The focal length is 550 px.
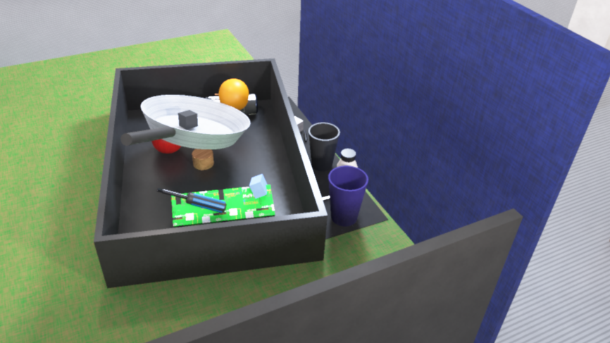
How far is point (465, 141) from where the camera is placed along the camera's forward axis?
1.314 metres

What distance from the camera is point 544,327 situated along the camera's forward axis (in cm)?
193.9

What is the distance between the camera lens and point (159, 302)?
0.973m

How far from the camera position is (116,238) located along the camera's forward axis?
3.036 ft

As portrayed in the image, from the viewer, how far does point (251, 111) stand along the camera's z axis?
1.416m

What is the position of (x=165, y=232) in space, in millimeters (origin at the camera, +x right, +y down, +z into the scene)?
(-237, 103, 941)

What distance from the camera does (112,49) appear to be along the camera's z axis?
1702mm

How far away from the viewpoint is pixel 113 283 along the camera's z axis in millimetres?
988

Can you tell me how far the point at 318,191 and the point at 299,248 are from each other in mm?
112

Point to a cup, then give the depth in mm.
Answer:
(344, 198), 1077 mm

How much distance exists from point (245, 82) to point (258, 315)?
0.891 metres

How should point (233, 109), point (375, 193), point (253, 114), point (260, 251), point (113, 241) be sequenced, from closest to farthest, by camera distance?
point (113, 241) → point (260, 251) → point (233, 109) → point (253, 114) → point (375, 193)

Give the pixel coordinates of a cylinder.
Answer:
[203, 158]

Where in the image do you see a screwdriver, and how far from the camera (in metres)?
(198, 201), 1.012 metres

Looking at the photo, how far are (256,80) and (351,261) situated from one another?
612mm

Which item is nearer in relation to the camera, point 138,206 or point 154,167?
point 138,206

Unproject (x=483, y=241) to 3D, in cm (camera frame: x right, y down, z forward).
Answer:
(26.3, 10.4, 81.5)

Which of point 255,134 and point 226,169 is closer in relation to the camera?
point 226,169

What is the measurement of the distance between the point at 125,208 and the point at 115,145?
135 mm

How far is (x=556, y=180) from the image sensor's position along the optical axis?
1.095m
